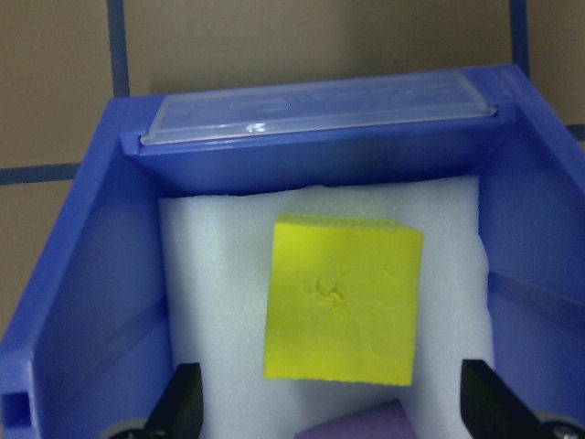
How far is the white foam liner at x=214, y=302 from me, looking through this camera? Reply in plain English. Roughly 22.7 cm.
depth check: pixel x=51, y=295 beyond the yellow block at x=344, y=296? no
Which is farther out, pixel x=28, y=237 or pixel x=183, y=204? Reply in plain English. Probably pixel x=28, y=237.
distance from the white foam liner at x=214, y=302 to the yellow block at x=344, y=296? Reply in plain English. The distance is about 9.0 cm.
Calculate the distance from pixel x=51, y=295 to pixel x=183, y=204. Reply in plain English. Around 9.8 cm.
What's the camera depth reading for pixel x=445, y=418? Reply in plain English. It's 22.7 cm away.
